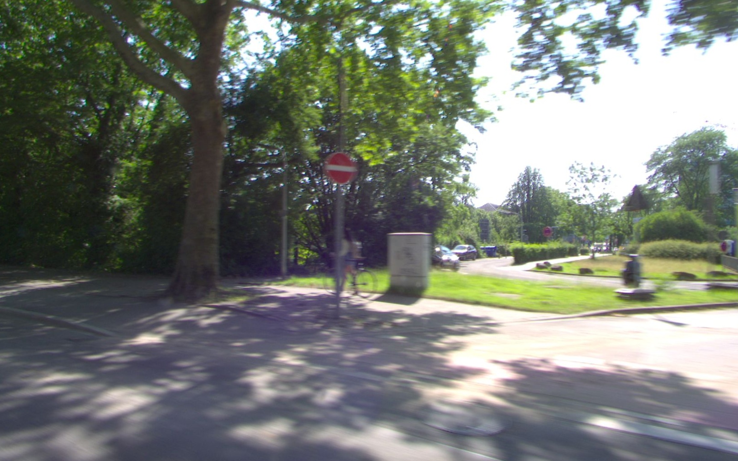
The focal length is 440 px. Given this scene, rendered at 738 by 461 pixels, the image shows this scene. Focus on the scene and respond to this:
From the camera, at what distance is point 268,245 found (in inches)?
725

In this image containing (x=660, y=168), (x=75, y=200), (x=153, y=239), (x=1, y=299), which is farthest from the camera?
(x=660, y=168)

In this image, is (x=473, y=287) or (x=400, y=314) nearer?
(x=400, y=314)

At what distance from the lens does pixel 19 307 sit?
988 centimetres

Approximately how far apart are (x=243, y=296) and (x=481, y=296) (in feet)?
18.2

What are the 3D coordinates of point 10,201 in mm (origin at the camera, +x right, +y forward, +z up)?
(-18653, 24027, 1442)

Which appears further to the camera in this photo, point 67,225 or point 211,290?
point 67,225

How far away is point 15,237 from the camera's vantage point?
25.1 meters

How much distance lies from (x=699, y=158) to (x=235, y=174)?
81363 mm

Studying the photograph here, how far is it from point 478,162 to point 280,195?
96.1ft

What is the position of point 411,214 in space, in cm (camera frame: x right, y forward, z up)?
(217, 2257, 76)

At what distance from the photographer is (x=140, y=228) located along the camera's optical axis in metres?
20.4

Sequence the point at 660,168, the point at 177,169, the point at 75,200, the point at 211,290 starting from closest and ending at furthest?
the point at 211,290 < the point at 177,169 < the point at 75,200 < the point at 660,168

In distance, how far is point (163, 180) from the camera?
17.3 meters

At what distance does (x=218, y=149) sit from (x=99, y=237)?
1334 centimetres

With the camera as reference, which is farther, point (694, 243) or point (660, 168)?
point (660, 168)

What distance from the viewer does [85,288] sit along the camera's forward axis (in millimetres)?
12986

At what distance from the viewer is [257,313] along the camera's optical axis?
28.5 ft

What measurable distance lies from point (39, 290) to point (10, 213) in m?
20.5

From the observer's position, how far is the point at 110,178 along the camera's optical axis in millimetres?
20157

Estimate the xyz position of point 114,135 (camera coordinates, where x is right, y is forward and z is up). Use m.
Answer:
(-10.86, 19.55, 3.91)

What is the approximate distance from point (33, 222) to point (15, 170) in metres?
3.23

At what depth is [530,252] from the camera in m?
40.7
